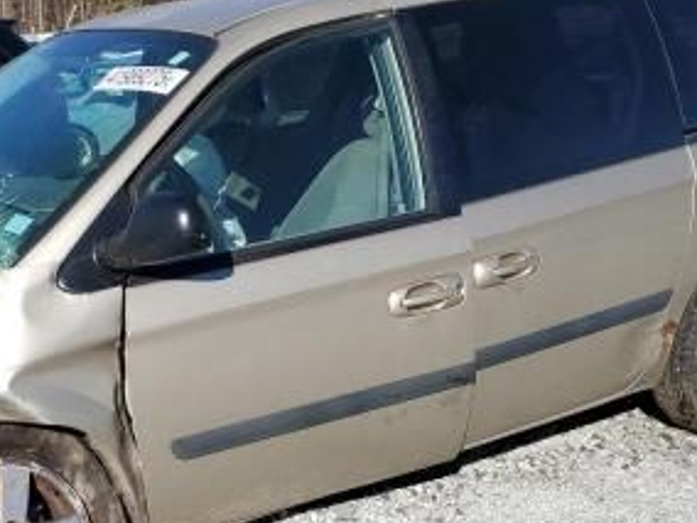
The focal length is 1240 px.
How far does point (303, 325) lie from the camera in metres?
3.54

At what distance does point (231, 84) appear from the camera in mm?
3644

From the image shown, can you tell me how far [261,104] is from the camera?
3.73 meters

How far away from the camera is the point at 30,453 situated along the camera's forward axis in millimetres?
3229

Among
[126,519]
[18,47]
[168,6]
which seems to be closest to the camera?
[126,519]

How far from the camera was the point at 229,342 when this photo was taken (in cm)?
343

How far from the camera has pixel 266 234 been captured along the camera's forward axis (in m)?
3.60

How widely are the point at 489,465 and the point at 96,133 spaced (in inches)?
79.9

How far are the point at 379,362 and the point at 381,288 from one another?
223 millimetres

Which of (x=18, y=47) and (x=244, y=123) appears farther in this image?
(x=18, y=47)

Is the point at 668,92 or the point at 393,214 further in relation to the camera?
the point at 668,92

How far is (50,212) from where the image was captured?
3370 millimetres

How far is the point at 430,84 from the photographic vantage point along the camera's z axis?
3.92 meters

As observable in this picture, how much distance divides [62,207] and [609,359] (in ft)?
6.76

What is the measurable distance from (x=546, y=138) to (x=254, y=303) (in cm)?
125

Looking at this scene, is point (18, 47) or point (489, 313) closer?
point (489, 313)

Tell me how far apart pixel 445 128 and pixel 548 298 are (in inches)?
25.9

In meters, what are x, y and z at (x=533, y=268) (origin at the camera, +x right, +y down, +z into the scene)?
(0.58, 0.03, 4.01)

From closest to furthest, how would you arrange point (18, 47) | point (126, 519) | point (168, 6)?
point (126, 519), point (168, 6), point (18, 47)

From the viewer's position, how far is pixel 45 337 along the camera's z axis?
3181 mm

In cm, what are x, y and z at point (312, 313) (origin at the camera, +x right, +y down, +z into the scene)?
(-10, 15, 356)

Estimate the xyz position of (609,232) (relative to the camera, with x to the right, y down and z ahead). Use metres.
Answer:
(0.86, -0.09, 4.25)

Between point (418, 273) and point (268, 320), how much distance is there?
1.68 ft
